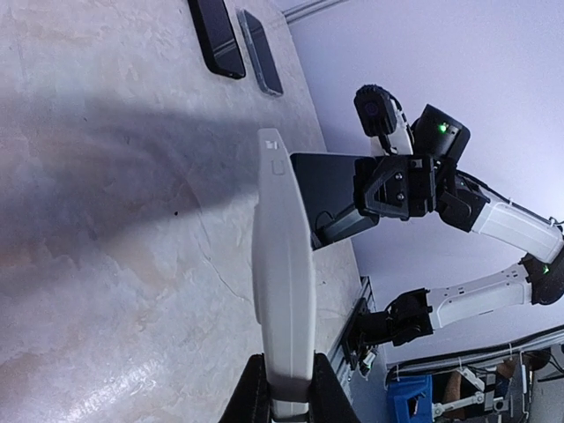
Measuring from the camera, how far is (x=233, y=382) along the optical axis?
0.234 meters

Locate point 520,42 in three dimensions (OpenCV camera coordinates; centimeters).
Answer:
(58.6, -41.8, 52.9)

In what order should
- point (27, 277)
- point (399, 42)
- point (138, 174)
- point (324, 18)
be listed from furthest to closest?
point (324, 18) → point (399, 42) → point (138, 174) → point (27, 277)

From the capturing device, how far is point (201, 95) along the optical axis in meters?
0.291

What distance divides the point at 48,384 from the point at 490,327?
87.4 cm

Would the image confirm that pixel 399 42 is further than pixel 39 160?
Yes

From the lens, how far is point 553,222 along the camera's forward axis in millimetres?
355

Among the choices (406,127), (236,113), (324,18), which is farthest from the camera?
(324,18)

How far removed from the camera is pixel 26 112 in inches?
4.96

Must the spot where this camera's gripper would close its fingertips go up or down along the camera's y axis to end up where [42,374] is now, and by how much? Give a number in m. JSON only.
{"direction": "down", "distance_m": 0.029}

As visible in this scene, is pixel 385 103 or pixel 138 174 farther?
pixel 385 103

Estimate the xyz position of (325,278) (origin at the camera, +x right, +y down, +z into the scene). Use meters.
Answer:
(0.068, 0.106, 0.486)

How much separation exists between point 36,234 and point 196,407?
0.158 m

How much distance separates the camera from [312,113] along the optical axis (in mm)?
658

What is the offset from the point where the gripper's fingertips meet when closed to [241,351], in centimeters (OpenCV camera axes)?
(-3.8, 7.2, 16.1)

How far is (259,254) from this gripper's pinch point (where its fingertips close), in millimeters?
51

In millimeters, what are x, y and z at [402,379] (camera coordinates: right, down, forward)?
(329, 462, 732)

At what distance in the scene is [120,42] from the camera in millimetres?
200

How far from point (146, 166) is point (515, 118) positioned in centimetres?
76.6

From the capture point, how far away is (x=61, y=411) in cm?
10.6

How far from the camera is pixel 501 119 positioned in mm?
586

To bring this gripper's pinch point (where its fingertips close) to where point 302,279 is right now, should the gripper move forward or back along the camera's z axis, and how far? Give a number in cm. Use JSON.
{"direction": "back", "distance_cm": 3.1}

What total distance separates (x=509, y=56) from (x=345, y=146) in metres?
0.493

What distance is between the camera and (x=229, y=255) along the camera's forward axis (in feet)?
0.912

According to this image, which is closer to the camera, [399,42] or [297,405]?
[297,405]

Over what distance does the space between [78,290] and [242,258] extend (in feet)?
0.560

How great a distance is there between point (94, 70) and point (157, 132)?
0.071 metres
